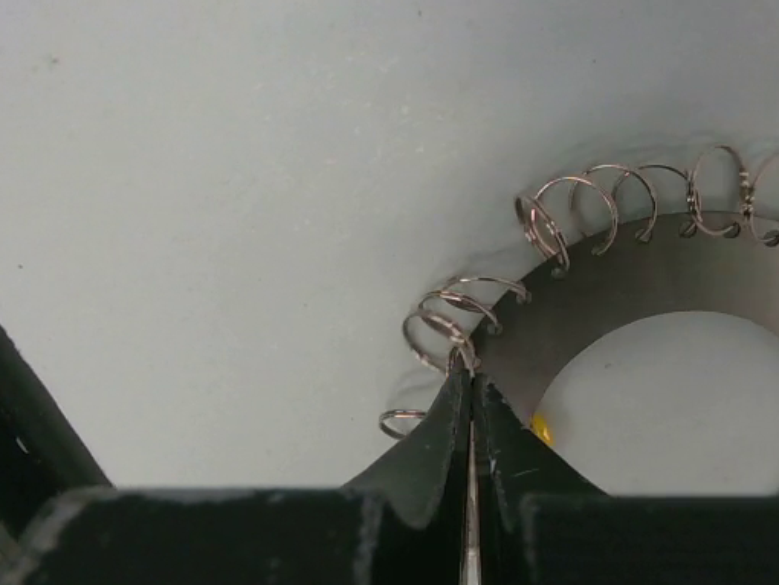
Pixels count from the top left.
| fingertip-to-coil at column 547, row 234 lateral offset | right: 2 cm |
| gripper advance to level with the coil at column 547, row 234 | 3 cm |
